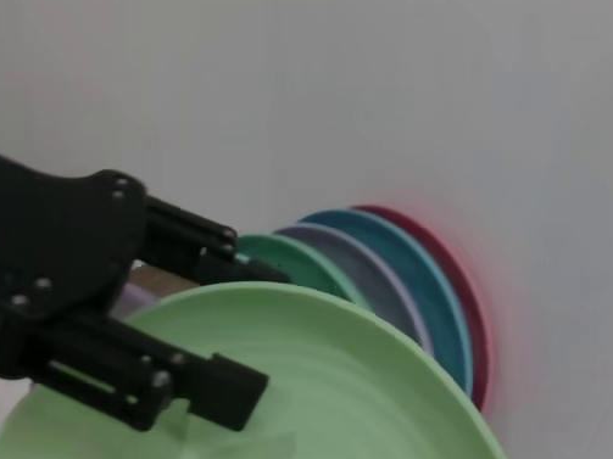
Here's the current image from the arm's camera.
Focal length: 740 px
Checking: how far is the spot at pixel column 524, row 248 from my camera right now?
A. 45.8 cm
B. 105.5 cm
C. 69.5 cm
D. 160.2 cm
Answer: A
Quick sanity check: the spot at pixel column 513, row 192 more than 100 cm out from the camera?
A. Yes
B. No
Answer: B
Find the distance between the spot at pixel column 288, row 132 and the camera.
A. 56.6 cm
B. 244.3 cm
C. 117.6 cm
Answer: A
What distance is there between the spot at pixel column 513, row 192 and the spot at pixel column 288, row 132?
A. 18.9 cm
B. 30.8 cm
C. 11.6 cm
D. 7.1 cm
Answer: A
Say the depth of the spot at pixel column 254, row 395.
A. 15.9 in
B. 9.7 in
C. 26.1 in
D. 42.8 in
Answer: B
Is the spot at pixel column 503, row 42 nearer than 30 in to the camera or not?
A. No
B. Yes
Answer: B
